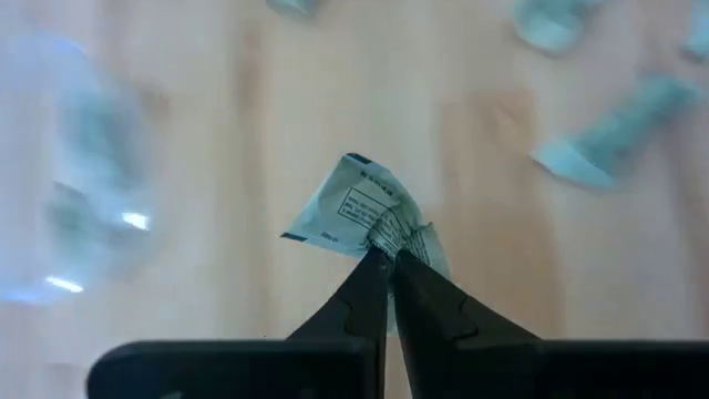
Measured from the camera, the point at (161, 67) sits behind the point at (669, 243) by 9.3 cm.
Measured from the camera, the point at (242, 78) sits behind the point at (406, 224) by 10.2 cm.
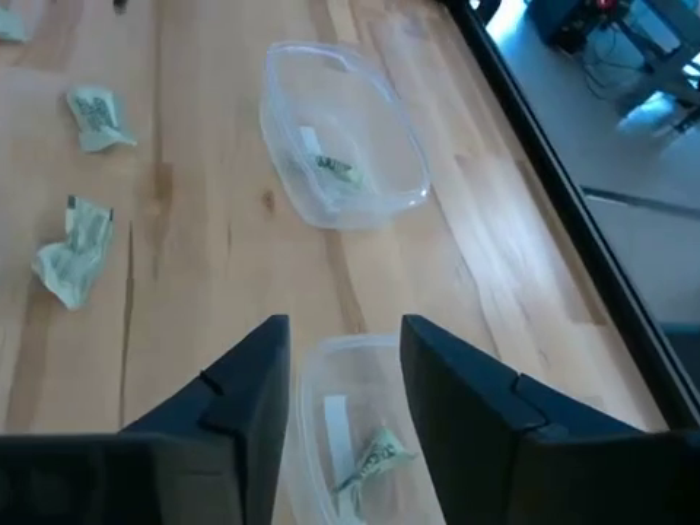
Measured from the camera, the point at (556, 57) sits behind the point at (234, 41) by 278.4 cm.
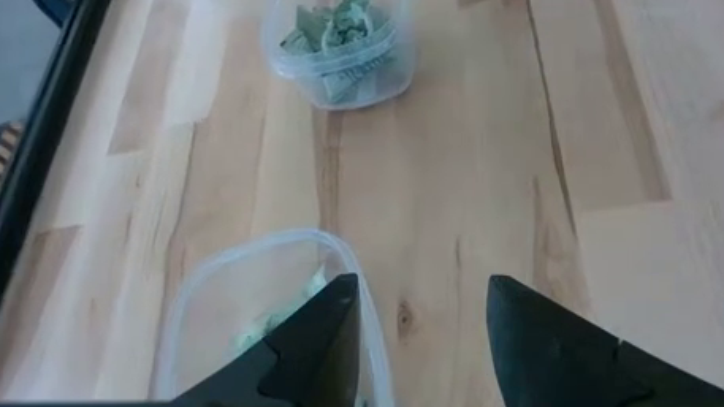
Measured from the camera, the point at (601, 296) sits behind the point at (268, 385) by 15.7 cm.
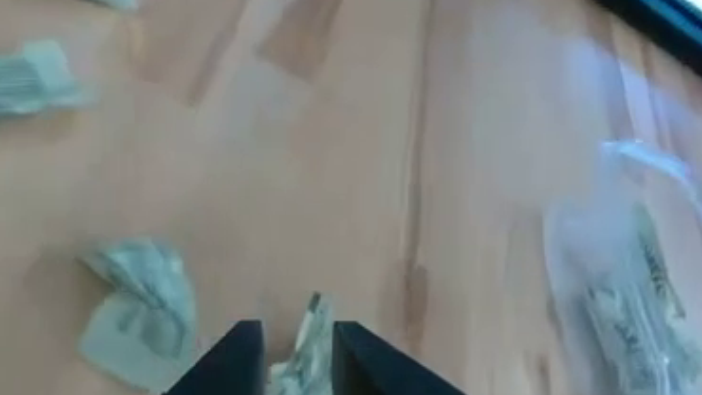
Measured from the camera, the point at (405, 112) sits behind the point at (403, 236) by 4.9 cm.
